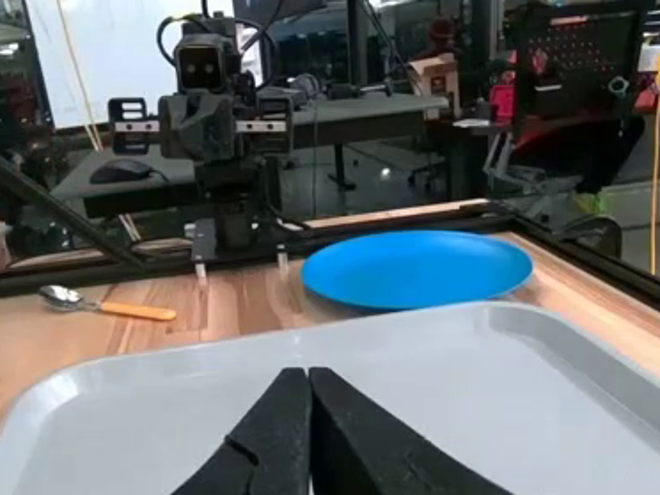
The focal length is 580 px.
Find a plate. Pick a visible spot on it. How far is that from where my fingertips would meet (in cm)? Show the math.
Where the fingertips would meet: pixel (314, 388), depth ~ 10.9 cm
Plate: pixel (401, 270), depth ~ 66.3 cm
Forward = object depth - fingertip depth = 66.3 - 10.9 = 55.4 cm
Right of the fingertips ~ 15.4 cm
Down from the fingertips ~ -4.1 cm
Straight-line distance = sqrt(forward**2 + right**2 + down**2) = sqrt(55.4**2 + 15.4**2 + (-4.1)**2) = 57.6 cm
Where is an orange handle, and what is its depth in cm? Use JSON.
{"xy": [110, 307], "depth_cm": 65.7}
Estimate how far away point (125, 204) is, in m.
1.07
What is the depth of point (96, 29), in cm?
287.8
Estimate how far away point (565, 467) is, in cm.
33.4
